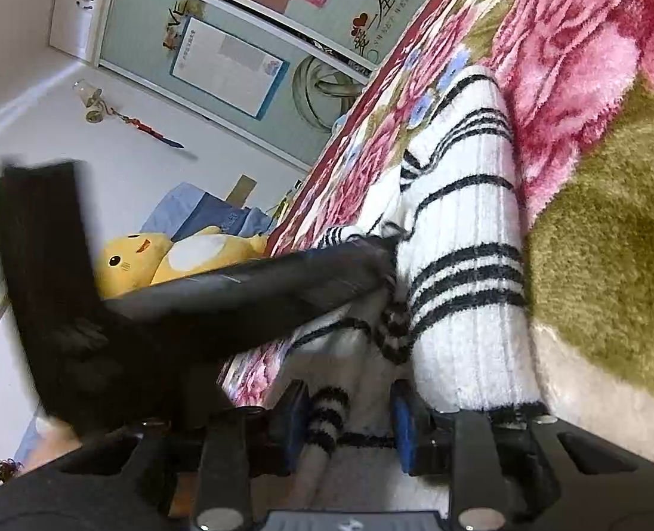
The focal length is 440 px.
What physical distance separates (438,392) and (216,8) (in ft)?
7.92

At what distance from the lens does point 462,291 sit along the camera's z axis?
137 mm

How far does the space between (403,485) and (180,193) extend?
1.99 metres

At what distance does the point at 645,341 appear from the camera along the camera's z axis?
0.08 m

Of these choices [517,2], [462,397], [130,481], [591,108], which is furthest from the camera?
[517,2]

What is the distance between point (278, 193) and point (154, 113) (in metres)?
0.90

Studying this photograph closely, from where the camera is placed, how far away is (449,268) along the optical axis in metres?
0.15

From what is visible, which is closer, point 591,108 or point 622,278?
point 622,278

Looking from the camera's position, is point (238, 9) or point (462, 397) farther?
point (238, 9)

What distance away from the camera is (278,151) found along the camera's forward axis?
102.74 inches

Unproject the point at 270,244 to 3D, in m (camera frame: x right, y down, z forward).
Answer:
(-0.186, -0.068, 1.448)

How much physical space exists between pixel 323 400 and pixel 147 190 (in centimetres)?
219.9

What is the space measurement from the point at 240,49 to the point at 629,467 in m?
2.48

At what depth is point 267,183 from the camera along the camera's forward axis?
249.8 cm

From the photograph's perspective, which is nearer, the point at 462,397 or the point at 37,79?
the point at 462,397

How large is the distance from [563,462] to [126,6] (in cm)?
278.9

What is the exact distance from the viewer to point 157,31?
215.6 cm

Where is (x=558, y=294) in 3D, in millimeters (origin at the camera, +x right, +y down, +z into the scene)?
(68, 8, 118)

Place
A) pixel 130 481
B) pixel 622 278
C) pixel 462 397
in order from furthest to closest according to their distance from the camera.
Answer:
pixel 462 397, pixel 622 278, pixel 130 481

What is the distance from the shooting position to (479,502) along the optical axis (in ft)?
0.19

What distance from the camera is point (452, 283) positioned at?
14.3 centimetres

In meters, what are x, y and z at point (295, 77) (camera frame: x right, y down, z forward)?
(-0.179, -1.000, 2.227)

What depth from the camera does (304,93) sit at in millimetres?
2292
